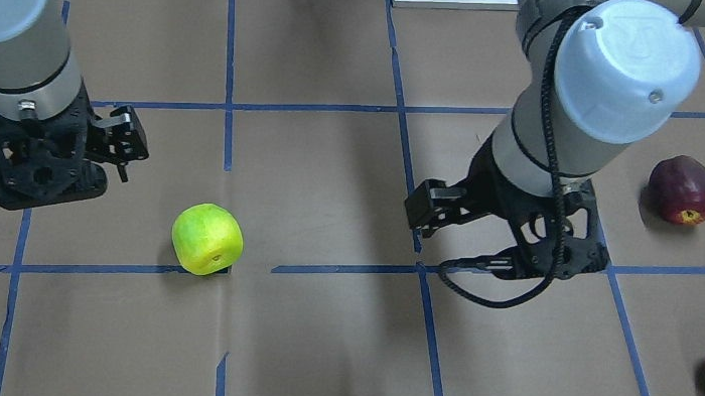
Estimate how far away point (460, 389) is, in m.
0.797
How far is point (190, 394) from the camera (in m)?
0.775
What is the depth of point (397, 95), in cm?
99.1
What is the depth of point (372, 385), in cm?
79.3
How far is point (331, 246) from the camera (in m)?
0.871
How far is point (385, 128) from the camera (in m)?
0.966
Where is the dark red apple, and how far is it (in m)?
(678, 189), 0.865 m
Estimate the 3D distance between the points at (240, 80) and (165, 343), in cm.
38.3
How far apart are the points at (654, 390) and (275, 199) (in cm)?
49.5
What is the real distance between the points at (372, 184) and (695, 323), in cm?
42.1
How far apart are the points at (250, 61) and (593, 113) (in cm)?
64.7
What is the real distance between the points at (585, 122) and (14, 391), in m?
0.652
